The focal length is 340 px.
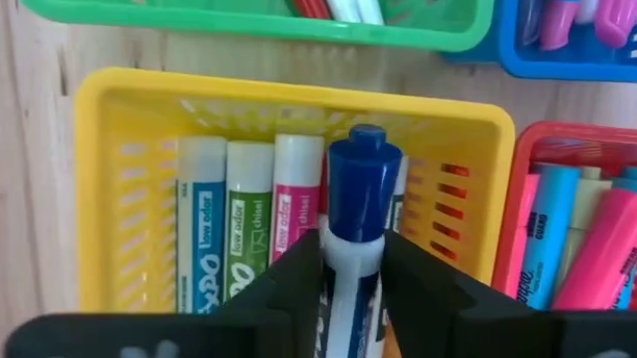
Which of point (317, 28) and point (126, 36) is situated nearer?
point (317, 28)

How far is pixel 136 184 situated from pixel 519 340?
0.10 meters

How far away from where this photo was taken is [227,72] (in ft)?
0.43

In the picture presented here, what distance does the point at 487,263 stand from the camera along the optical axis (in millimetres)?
98

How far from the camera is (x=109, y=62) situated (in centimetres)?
12.4

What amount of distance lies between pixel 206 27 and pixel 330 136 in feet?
0.19

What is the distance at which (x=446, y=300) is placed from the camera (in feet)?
0.20

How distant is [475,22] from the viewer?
85 mm

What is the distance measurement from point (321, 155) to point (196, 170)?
45 millimetres

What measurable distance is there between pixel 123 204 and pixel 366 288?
0.07m

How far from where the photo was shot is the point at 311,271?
3.05 inches

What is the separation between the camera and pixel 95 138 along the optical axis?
7.9 cm

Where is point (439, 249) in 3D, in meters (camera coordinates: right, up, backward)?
(0.042, -0.025, -0.118)

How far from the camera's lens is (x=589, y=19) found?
0.432ft

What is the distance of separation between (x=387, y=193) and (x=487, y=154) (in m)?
0.04

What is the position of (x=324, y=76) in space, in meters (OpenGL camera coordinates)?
(0.002, 0.041, -0.137)

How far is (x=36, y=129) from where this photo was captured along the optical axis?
0.12 m

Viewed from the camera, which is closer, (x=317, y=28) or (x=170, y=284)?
(x=317, y=28)

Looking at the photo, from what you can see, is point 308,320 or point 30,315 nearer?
point 308,320

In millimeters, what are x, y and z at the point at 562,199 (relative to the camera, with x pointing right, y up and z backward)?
(103, -9, -142)

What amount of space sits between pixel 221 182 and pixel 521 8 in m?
0.13
